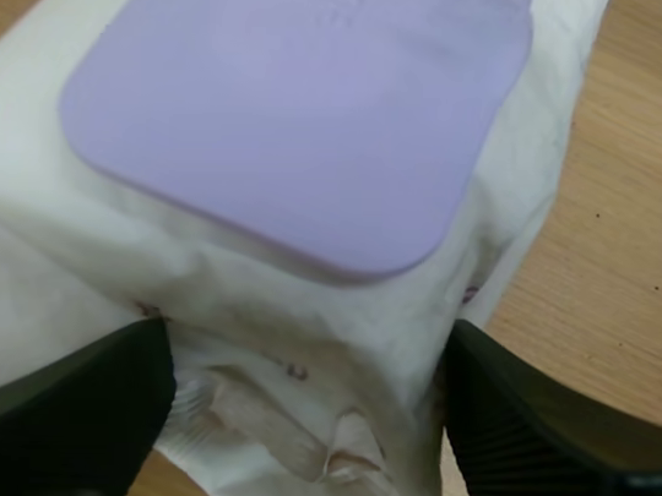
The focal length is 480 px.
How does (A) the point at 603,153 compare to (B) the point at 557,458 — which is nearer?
(B) the point at 557,458

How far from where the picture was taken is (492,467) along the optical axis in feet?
0.262

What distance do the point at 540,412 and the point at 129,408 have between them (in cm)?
7.5

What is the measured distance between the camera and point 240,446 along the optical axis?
10.9cm

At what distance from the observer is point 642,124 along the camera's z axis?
206 mm

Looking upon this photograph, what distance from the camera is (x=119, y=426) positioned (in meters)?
0.092

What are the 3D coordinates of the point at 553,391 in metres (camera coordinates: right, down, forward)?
(0.035, 0.023, 0.073)

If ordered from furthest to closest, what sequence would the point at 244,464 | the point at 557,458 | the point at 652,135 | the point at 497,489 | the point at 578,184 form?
the point at 652,135 > the point at 578,184 > the point at 244,464 > the point at 497,489 > the point at 557,458

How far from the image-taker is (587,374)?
0.503 feet

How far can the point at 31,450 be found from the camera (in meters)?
0.070

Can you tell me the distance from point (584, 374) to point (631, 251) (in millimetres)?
57

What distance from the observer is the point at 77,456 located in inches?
3.20

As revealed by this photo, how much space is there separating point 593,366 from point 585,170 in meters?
0.080

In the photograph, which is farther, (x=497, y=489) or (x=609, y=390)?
(x=609, y=390)

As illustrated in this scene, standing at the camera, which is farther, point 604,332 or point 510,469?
point 604,332

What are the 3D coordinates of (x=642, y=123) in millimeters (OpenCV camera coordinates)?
(140, -56, 206)

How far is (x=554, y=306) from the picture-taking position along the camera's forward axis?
0.160m

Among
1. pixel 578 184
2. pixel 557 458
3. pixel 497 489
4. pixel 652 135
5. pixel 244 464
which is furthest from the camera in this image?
pixel 652 135

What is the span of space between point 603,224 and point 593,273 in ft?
0.075

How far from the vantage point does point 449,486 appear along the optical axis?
132mm

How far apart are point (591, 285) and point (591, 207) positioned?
0.034 m

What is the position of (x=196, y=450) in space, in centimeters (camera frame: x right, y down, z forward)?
(-3.1, 4.6, 11.0)
